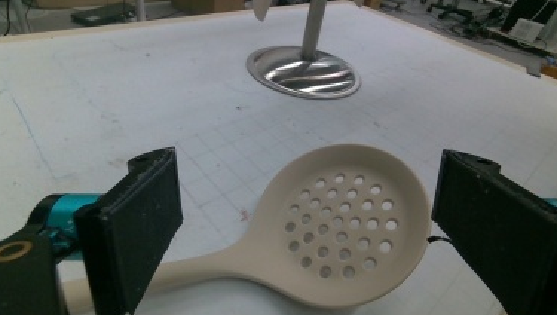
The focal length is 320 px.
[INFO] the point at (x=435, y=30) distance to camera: 2956 mm
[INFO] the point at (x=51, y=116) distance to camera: 276 mm
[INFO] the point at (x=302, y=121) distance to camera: 327 mm
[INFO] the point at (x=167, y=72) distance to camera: 365 mm
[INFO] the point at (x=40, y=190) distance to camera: 215 mm
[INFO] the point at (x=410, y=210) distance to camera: 182 mm
